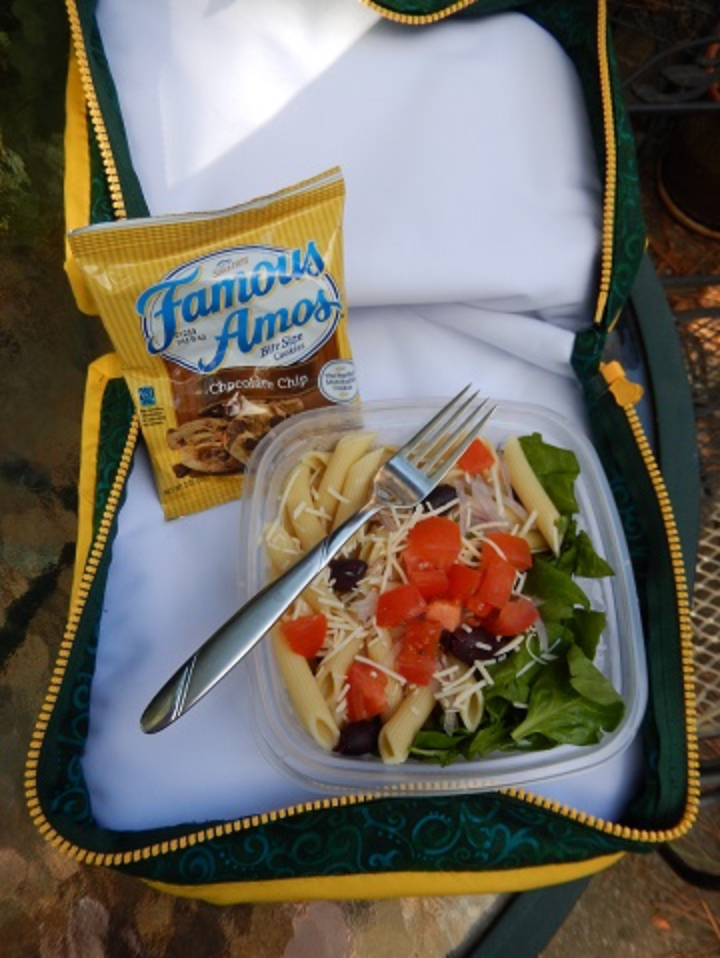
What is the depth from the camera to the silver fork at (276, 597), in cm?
27.4
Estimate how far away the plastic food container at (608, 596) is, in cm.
30.1
